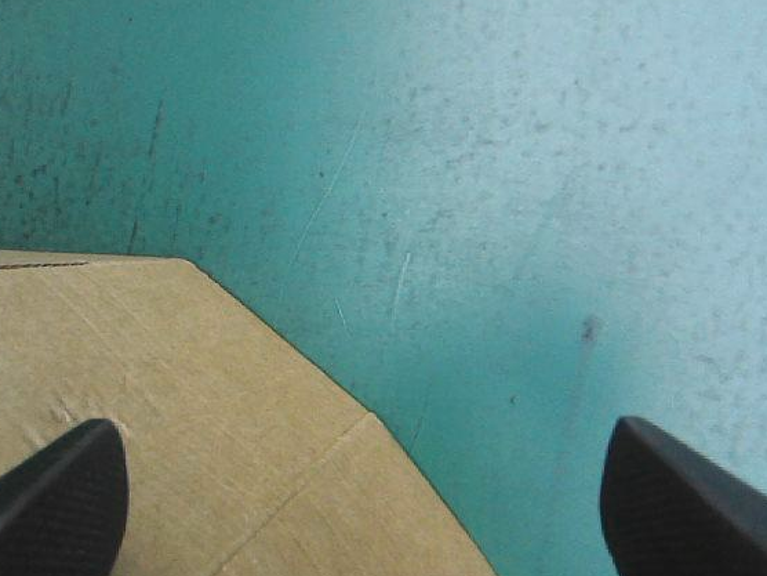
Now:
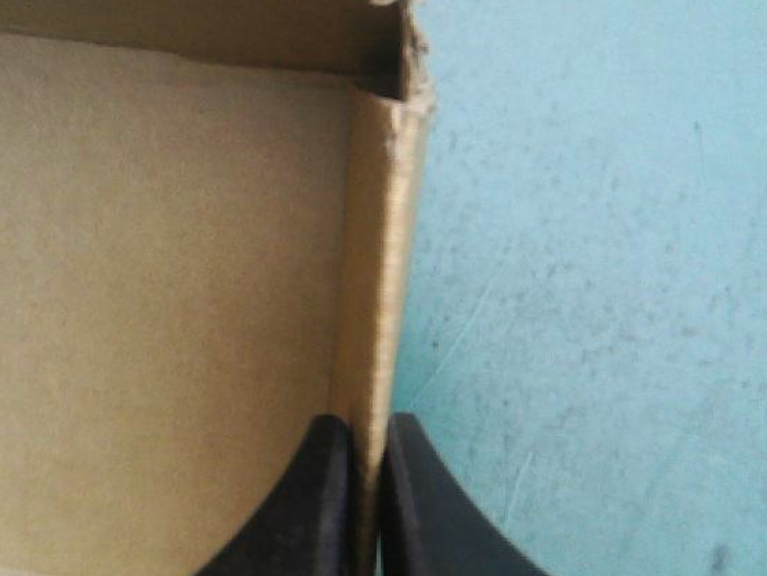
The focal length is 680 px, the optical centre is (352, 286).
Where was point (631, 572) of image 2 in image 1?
[507, 349]
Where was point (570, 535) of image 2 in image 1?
[450, 321]
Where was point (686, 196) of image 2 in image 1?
[527, 4]
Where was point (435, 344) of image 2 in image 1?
[321, 174]
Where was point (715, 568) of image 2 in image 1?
[586, 337]
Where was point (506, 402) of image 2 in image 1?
[385, 214]
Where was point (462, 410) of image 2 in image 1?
[350, 226]
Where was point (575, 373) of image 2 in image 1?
[442, 180]
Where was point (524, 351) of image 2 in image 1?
[397, 168]
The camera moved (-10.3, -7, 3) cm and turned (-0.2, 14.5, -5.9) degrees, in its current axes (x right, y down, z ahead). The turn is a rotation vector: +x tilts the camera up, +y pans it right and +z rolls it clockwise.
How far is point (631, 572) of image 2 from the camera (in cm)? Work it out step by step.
Match in image 1: (507, 349)
Lens distortion: small
With the camera's turn undone = (507, 349) rotated by (0.2, -14.5, 5.9) degrees = (326, 352)
Disparity in x = 326 - 631 = -305 px
Pixels from centre = 326 - 352 = -26 px
Depth = (focal length * move right - pixels from centre * move ahead) / disparity = (680 * (-10.3) - (-26) * 3) / (-305) = (-7004 - (-78)) / (-305) = -6926 / (-305) = 22.7 cm
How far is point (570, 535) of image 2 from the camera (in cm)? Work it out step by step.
Match in image 1: (450, 321)
Lens distortion: small
With the camera's turn undone = (450, 321) rotated by (0.2, -14.5, 5.9) degrees = (273, 319)
Disparity in x = 273 - 570 = -297 px
Pixels from centre = 273 - 352 = -79 px
Depth = (focal length * move right - pixels from centre * move ahead) / disparity = (680 * (-10.3) - (-79) * 3) / (-297) = (-7004 - (-237)) / (-297) = -6767 / (-297) = 22.8 cm
